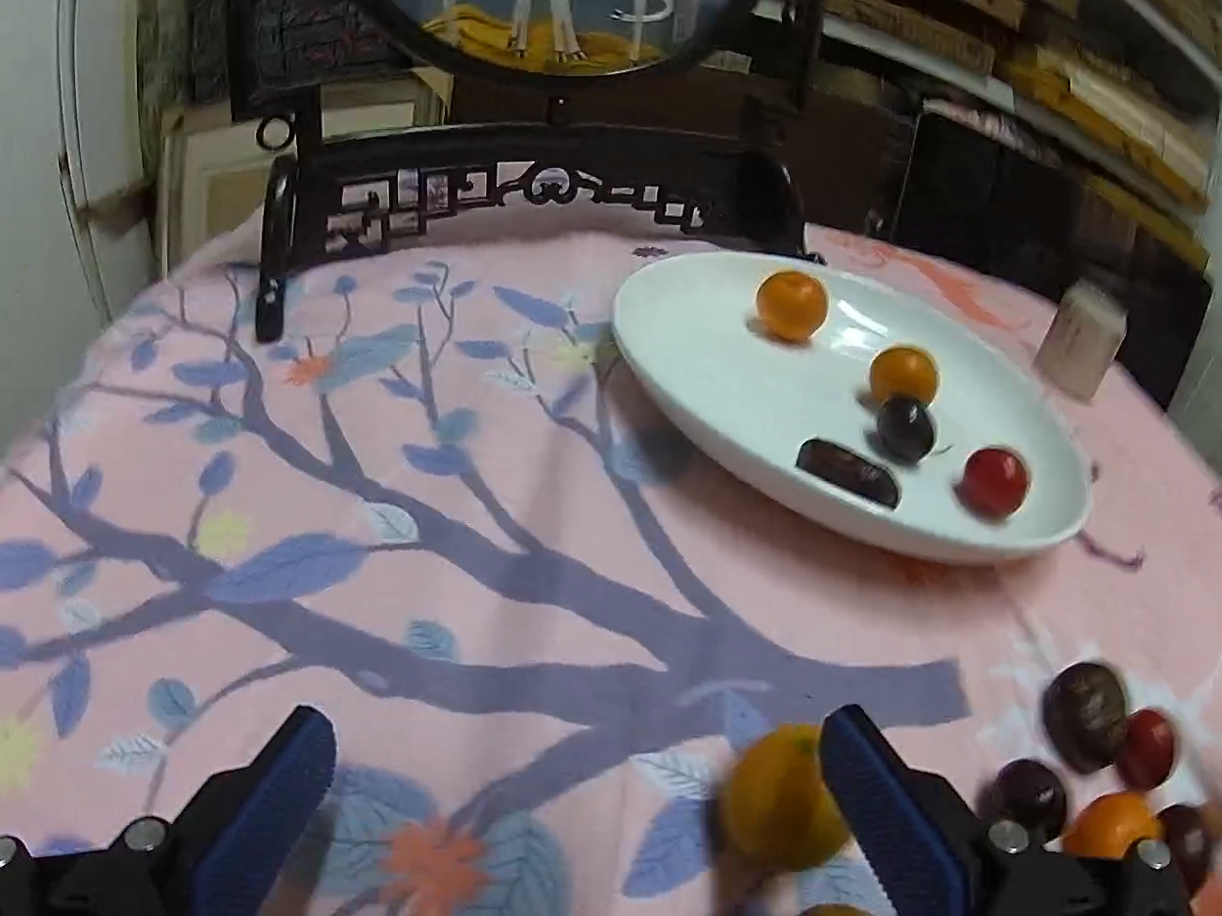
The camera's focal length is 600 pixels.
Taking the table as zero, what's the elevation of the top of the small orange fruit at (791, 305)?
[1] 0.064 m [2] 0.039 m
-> [2] 0.039 m
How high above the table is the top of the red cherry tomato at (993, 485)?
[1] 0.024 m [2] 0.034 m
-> [2] 0.034 m
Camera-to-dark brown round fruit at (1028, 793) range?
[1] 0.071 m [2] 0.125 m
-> [2] 0.125 m
